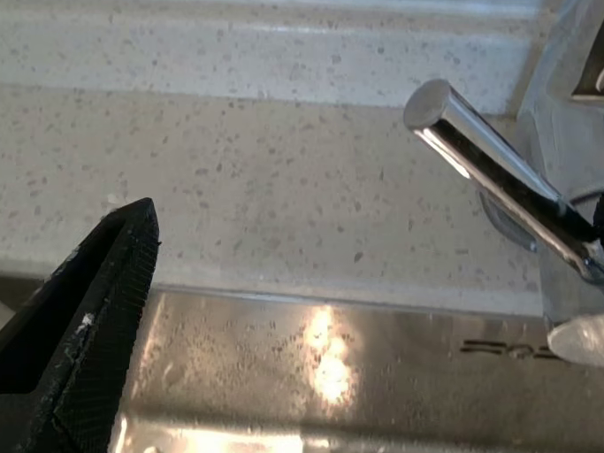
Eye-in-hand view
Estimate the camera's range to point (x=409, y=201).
~236 mm.
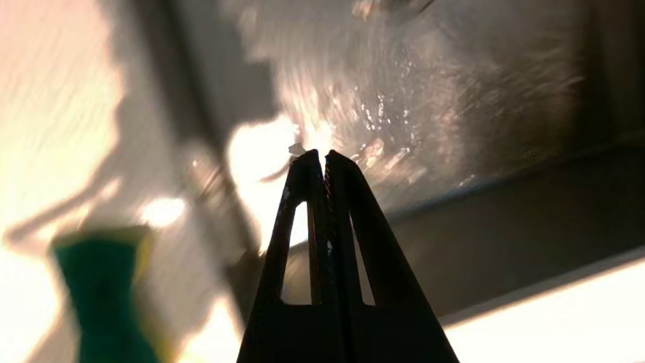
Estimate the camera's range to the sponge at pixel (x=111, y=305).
~263 mm.
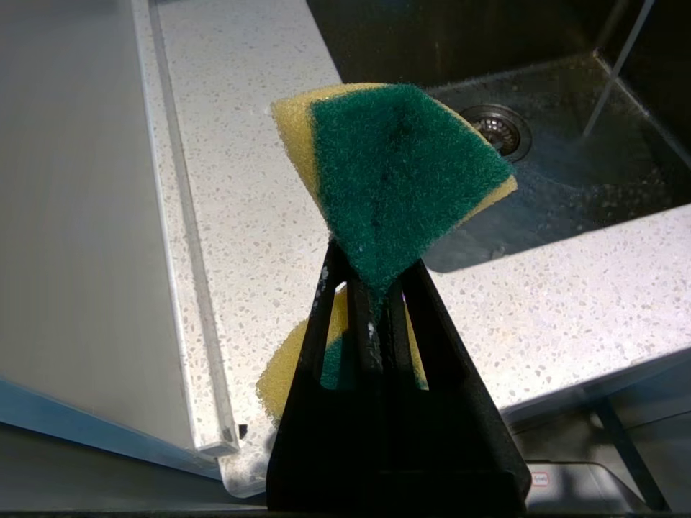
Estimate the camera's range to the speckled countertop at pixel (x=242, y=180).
~377 mm.
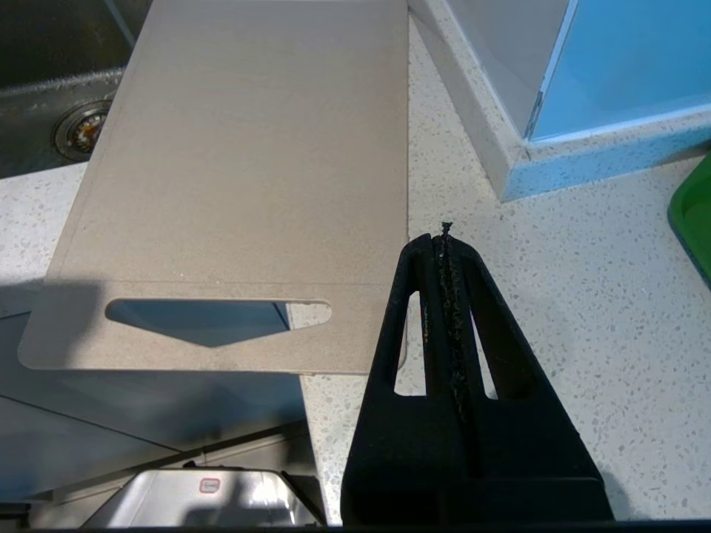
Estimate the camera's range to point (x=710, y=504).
~239 mm.
